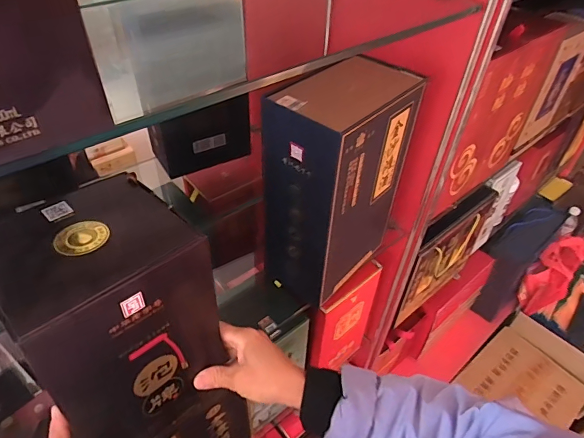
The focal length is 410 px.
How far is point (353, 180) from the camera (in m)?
0.51
